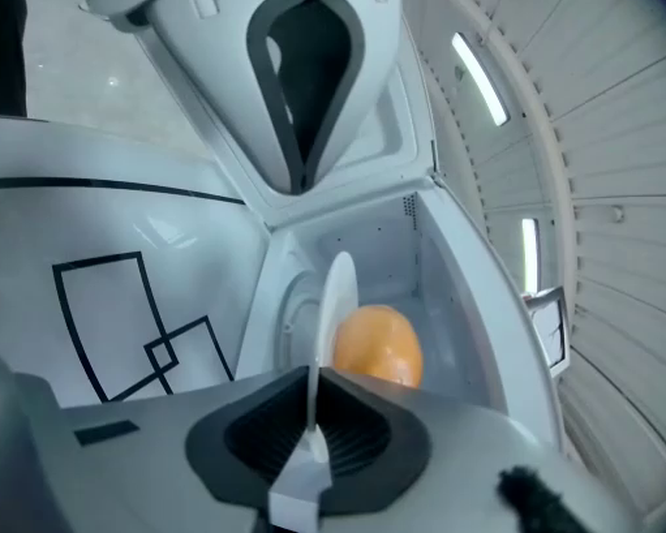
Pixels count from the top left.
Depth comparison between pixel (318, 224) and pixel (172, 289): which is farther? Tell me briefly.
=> Between pixel (318, 224) and pixel (172, 289), the greater distance from the camera belongs to pixel (318, 224).
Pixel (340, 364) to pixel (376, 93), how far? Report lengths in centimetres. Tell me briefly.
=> Measured point to point, pixel (340, 364) and pixel (376, 93) are 15.7 cm apart.
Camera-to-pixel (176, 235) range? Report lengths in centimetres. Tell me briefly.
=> Along the camera's viewing axis, pixel (176, 235) is 15.0 cm out.
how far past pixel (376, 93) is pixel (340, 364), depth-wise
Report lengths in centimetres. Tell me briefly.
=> The depth gap between pixel (376, 93) and the farther pixel (340, 364) is 5.2 cm.
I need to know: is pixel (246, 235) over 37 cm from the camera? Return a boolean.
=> False
